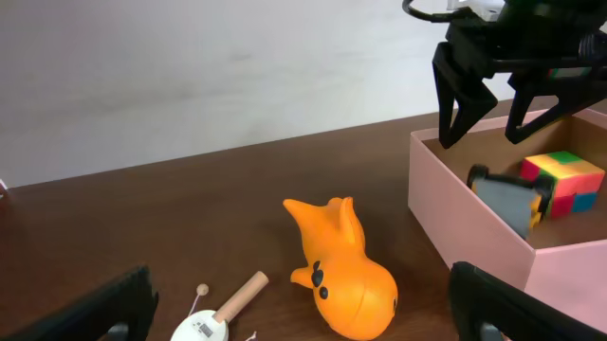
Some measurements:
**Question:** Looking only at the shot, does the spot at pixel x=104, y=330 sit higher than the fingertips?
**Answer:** No.

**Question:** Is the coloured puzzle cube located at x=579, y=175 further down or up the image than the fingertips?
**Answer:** Up.

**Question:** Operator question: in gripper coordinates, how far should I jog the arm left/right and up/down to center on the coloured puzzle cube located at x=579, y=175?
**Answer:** Right by 27.4 centimeters; down by 6.5 centimeters.

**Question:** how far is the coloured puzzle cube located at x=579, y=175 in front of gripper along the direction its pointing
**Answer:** Around 20.1 centimeters.

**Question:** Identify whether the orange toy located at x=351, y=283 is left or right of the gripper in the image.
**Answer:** Right.

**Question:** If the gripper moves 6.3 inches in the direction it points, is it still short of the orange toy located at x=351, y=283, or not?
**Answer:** No.

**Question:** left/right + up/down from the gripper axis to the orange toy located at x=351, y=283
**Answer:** Right by 3.4 centimeters; down by 9.9 centimeters.

